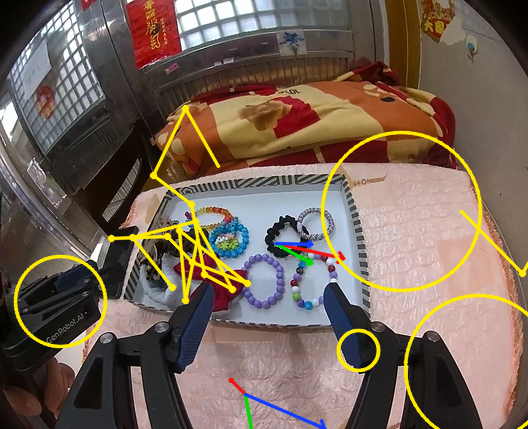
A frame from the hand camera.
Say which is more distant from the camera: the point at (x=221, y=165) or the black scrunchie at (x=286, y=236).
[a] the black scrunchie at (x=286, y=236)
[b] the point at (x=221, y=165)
[b]
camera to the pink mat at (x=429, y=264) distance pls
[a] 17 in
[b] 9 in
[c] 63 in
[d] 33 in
[b]
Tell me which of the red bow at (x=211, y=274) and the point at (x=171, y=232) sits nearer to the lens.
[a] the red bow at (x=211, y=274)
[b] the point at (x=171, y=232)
[a]
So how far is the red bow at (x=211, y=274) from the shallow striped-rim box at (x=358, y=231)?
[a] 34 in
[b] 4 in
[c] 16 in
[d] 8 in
[d]
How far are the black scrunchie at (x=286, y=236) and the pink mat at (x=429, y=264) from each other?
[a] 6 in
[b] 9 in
[b]
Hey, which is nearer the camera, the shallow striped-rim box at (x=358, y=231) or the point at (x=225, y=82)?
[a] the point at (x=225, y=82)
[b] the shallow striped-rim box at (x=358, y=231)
[b]
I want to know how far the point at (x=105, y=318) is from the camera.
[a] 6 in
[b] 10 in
[b]
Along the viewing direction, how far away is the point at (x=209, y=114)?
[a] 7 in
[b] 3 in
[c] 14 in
[c]
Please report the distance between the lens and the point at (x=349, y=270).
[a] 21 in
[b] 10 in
[b]
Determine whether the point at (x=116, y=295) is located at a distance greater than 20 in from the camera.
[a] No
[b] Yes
[a]
